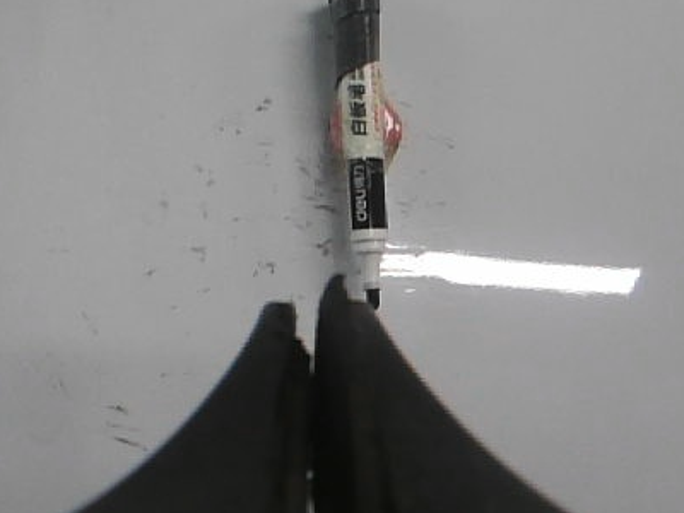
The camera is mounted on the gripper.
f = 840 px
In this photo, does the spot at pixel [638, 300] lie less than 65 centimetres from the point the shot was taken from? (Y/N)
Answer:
Y
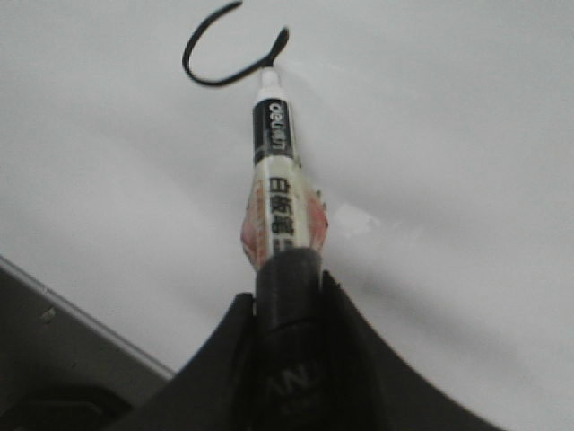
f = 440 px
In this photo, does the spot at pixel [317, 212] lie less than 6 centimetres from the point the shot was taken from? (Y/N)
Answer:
N
